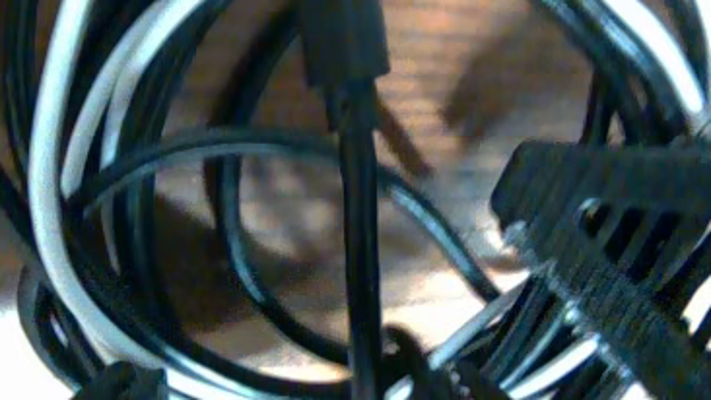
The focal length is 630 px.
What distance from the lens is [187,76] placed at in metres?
0.10

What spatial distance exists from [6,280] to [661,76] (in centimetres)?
11.5

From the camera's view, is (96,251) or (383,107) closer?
(96,251)

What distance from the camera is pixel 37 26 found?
0.09 metres

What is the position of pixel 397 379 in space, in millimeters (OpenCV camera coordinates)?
(7, 33, 119)

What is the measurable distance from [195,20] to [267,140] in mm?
22

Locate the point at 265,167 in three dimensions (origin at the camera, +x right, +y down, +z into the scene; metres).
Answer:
(-0.017, -0.006, 0.117)

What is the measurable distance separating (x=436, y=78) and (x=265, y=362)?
69 millimetres

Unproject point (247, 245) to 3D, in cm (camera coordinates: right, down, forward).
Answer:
(-2.1, 0.9, 12.0)

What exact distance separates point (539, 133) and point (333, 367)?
7.2 cm

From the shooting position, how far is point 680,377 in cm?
9.4

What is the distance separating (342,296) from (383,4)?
6.1 centimetres

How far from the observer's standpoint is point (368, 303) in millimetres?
92

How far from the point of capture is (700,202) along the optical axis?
0.10 metres

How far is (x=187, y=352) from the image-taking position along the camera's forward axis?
0.333 ft

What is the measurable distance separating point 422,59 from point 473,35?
0.01 meters

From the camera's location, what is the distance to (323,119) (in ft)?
0.39

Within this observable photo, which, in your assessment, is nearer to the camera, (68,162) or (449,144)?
(68,162)

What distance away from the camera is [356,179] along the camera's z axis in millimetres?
88

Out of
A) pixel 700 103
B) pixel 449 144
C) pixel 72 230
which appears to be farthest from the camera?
pixel 449 144

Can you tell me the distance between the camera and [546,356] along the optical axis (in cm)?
12.9

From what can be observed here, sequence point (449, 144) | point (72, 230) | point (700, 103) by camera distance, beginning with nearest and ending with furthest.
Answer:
1. point (72, 230)
2. point (700, 103)
3. point (449, 144)

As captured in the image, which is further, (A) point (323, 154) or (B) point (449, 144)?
(B) point (449, 144)
